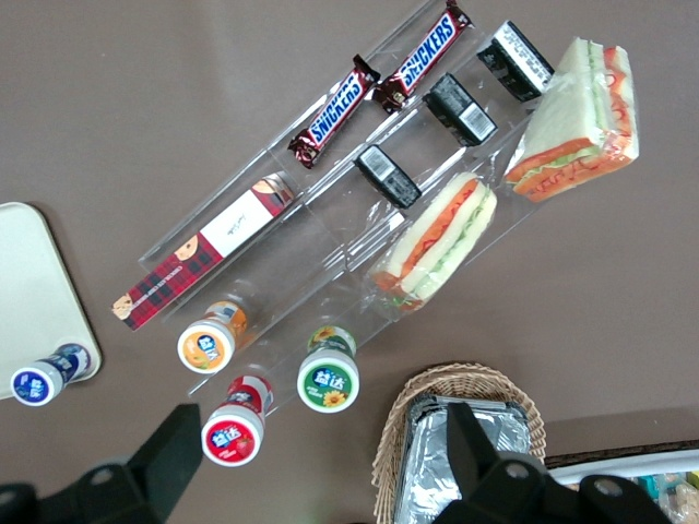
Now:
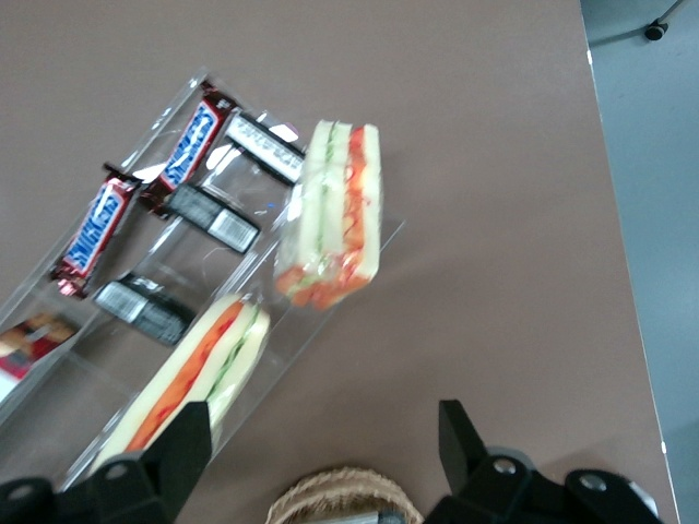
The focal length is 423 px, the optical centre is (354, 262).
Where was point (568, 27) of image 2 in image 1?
out of view
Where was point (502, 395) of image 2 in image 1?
[629, 336]
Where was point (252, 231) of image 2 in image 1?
[491, 127]
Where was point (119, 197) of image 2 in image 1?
[360, 86]
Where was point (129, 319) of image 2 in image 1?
[380, 178]
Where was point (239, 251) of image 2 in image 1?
[477, 140]
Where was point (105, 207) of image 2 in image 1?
[349, 93]
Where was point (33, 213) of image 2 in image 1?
[277, 92]
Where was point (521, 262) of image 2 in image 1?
[682, 217]
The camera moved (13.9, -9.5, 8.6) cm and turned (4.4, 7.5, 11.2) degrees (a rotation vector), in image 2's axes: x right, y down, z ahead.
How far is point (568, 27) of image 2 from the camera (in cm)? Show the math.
Match in image 1: out of view, so can't triangulate
Depth ≈ 51.2 cm
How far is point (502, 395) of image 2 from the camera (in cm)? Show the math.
Match in image 1: (629, 336)
Lens distortion: small
Corrected for the turn = (629, 336) rotated by (-4.4, -7.5, -11.2) degrees = (570, 316)
Parallax in y = 316 - 395 = -79 px
Pixels from centre = 316 - 262 = 54 px
Depth = (focal length × move down - pixels from centre × move ahead) / parallax = (423 × (-9.5) - 54 × 8.6) / (-79) = (-4018.5 - 464.4) / (-79) = -4482.9 / (-79) = 56.7 cm
